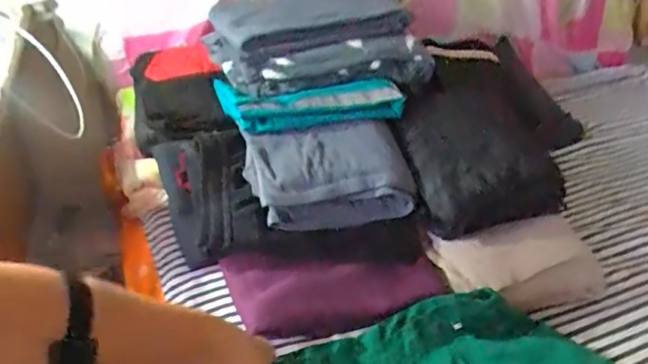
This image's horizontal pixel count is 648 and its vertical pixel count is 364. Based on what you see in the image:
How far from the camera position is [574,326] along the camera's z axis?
786 mm

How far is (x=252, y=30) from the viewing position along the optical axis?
83.4 centimetres

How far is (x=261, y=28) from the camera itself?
2.609ft

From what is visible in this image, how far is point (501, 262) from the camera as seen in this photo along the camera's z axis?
80.8 cm

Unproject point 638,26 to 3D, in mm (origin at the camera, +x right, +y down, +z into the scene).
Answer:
(951, -469, 1584)

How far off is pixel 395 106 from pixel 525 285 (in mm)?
327

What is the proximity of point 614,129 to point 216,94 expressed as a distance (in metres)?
1.03

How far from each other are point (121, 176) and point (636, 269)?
0.90 metres

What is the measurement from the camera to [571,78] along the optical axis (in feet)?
5.04

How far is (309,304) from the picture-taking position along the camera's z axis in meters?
0.76

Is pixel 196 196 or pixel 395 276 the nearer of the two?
pixel 395 276

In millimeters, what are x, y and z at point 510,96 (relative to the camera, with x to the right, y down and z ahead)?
(418, -192, 1177)

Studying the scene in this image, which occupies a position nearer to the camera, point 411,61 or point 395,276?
point 395,276

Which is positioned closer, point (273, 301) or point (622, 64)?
point (273, 301)

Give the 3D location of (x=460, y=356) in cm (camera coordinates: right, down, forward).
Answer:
(17.9, 22.9, 68.8)

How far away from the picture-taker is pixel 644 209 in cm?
103.5

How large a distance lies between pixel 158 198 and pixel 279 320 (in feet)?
1.07

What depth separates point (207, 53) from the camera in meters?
0.94

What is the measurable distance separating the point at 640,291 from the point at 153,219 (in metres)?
0.83

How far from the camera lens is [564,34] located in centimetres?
150.3

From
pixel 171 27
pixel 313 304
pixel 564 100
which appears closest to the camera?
pixel 313 304

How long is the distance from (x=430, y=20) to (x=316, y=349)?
85.6cm

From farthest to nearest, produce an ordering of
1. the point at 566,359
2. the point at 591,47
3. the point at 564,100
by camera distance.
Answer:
the point at 591,47
the point at 564,100
the point at 566,359
